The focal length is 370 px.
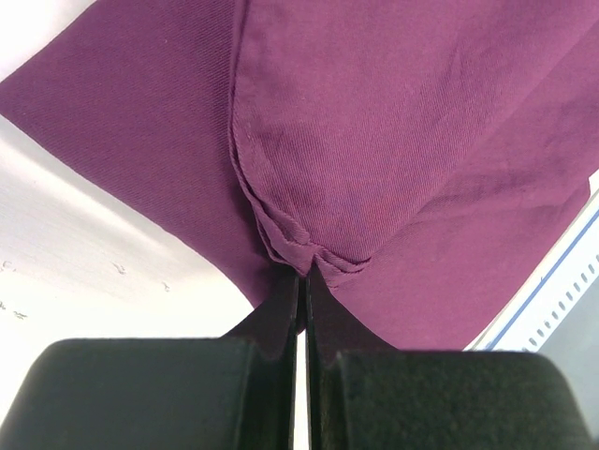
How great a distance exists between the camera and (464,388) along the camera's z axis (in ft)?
0.101

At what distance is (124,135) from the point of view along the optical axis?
0.114 meters

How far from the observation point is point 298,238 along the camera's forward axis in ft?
0.406

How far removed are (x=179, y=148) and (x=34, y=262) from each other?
0.088 metres

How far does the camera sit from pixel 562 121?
0.559 ft

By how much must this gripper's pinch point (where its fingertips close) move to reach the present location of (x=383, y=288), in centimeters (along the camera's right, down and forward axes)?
(3.6, 0.7, 1.7)

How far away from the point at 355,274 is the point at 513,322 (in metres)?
0.241

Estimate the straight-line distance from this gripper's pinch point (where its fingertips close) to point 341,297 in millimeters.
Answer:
22

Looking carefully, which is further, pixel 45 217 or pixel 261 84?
pixel 45 217

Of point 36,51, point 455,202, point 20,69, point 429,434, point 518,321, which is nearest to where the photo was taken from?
point 429,434

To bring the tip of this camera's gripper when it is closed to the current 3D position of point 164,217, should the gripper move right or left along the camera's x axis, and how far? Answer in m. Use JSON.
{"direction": "left", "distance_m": 0.046}

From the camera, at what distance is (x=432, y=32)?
127 millimetres

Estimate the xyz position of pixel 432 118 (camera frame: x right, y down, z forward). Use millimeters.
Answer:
(46, -40, 132)

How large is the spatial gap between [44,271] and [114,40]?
101 millimetres

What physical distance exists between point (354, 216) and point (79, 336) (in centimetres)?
13.9

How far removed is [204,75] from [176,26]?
0.017 meters

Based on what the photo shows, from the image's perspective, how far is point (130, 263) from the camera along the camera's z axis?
167 mm

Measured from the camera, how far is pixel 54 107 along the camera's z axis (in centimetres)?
10.8

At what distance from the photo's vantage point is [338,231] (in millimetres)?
137

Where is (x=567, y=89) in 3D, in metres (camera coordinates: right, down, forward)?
(0.122, -0.064, 0.168)

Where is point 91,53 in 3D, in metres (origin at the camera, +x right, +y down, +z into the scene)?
(-0.066, -0.054, 0.111)

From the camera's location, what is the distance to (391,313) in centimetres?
17.3

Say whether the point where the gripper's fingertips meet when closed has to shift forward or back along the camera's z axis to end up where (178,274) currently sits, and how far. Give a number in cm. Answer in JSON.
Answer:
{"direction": "forward", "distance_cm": 2.9}

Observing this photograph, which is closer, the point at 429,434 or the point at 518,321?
the point at 429,434

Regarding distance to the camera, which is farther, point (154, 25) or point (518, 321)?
point (518, 321)

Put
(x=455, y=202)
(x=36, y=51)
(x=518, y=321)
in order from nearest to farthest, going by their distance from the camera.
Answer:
(x=36, y=51), (x=455, y=202), (x=518, y=321)

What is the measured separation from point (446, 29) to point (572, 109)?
0.089m
